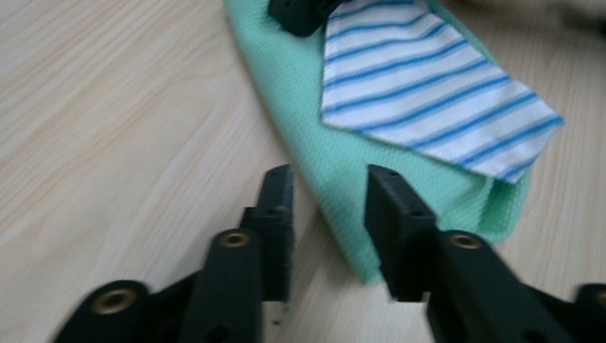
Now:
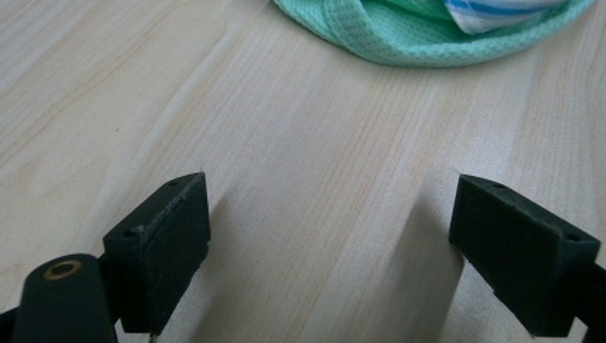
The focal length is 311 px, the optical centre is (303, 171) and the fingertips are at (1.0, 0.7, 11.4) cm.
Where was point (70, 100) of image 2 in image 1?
[71, 168]
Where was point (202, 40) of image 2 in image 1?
[192, 116]
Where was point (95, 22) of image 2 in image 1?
[95, 93]
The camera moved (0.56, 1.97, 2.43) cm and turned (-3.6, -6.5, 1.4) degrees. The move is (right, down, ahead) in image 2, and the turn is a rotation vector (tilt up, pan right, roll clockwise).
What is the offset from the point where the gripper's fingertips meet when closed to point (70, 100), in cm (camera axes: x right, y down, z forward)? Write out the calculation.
In image 1: (71, 168)
Lens distortion: small
Without the rotation = (71, 168) rotated by (3.6, 6.5, -1.4) degrees = (121, 154)
Disparity in y = 154 - 100 = 54 px
Pixels from centre = 154 - 171 = -17 px
Depth = (focal length * move down - pixels from centre * move ahead) / disparity = (311 * 1.97 - (-17) * 2.43) / 54 = (612.67 - (-41.31)) / 54 = 653.98 / 54 = 12.1 cm
Right of the camera = (x - centre x) * depth / focal length = (70 - 303) * 12.1 / 311 = -9.1 cm
Down from the camera = (y - centre y) * depth / focal length = (100 - 171) * 12.1 / 311 = -2.8 cm
From the fingertips = (right, down, depth) - fingertips = (-9.1, -2.8, 12.1) - (1.0, 0.7, 11.4) = (-10.1, -3.5, 0.7) cm
Would the fingertips close on that exact spot? no
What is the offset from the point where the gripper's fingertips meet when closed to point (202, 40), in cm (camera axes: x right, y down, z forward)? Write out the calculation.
In image 1: (192, 116)
Lens distortion: small
Without the rotation = (192, 116) rotated by (3.6, 6.5, -1.4) degrees = (228, 100)
Disparity in y = 100 - 40 = 60 px
Pixels from centre = 100 - 171 = -71 px
Depth = (focal length * move down - pixels from centre * move ahead) / disparity = (311 * 1.97 - (-71) * 2.43) / 60 = (612.67 - (-172.53)) / 60 = 785.2 / 60 = 13.1 cm
Right of the camera = (x - centre x) * depth / focal length = (202 - 303) * 13.1 / 311 = -4.3 cm
Down from the camera = (y - centre y) * depth / focal length = (40 - 171) * 13.1 / 311 = -5.5 cm
From the fingertips = (right, down, depth) - fingertips = (-4.3, -5.5, 13.1) - (1.0, 0.7, 11.4) = (-5.3, -6.2, 1.7) cm
Would the fingertips close on that exact spot? no
